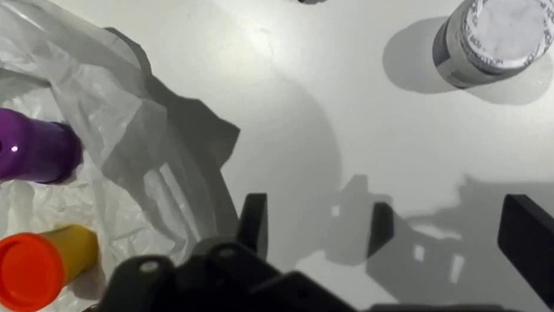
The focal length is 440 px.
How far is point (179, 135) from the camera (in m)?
0.311
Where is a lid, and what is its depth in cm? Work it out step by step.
Pixel: (23, 267)
Opposite edges: (7, 237), (42, 307)
Size in pixels = √((42 − 7)² + (307 − 237)²) = 78 px
Real size ≈ 5.0 cm
Distance from the camera = focal length × real size ÷ size in pixels = 440 × 5.0 ÷ 78 = 28.2 cm
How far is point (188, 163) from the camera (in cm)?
30.0
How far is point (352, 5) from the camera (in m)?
0.288
